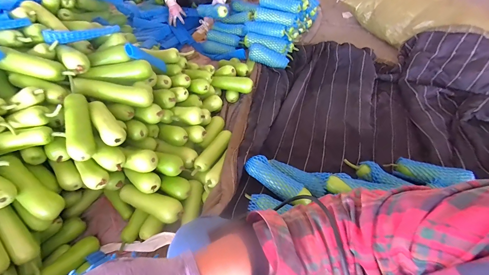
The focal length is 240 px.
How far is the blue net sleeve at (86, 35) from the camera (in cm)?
86.2
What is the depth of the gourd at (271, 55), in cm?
129.3
